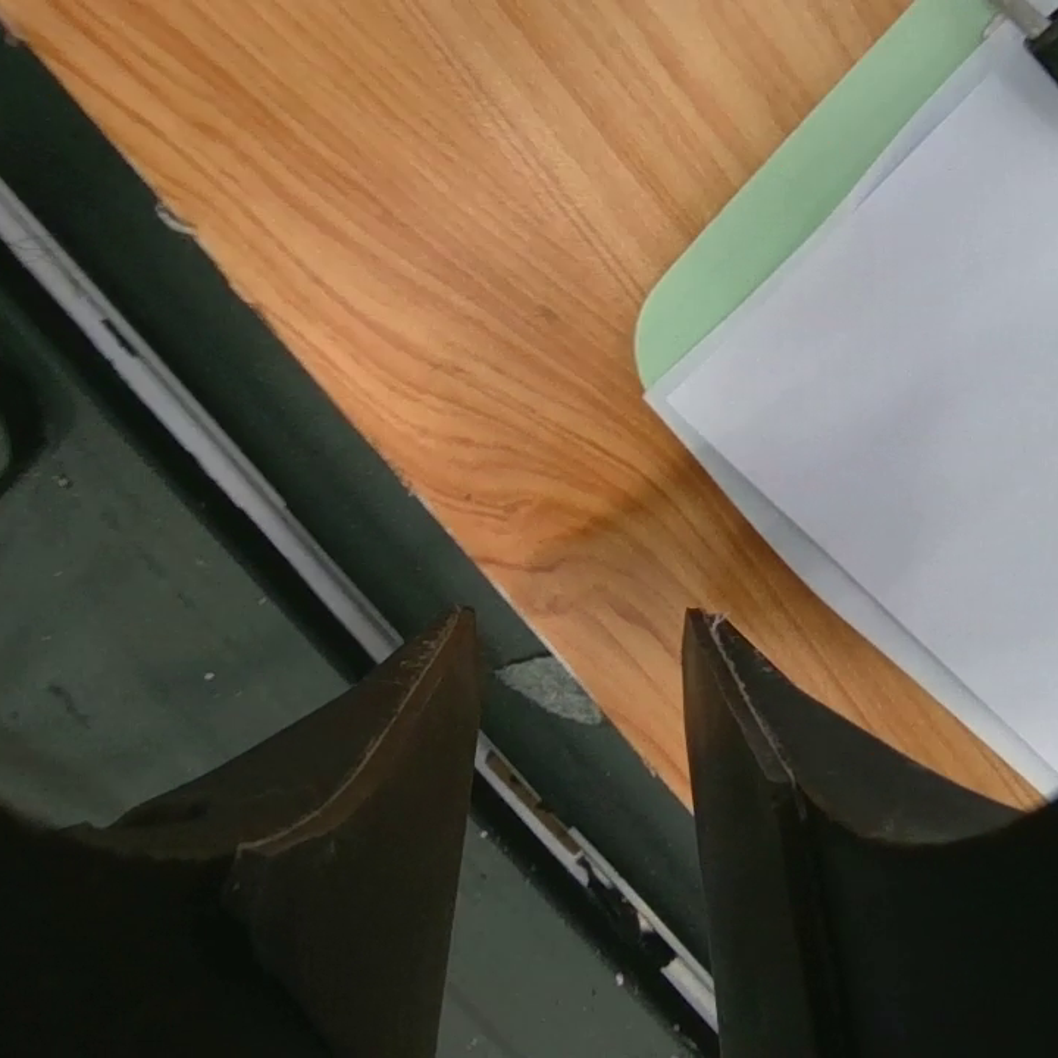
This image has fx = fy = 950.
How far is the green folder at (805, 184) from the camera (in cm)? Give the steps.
Physical size ≈ 1.1 cm
Edges: (772, 154), (833, 210)
Apparent size = √((833 − 772)² + (210 − 154)²) = 83 px
Distance = focal length × physical size ÷ apparent size = 950 × 1.1 ÷ 83 = 12.6 cm
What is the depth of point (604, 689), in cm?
17.0
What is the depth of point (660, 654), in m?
0.164
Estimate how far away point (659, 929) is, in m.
0.201
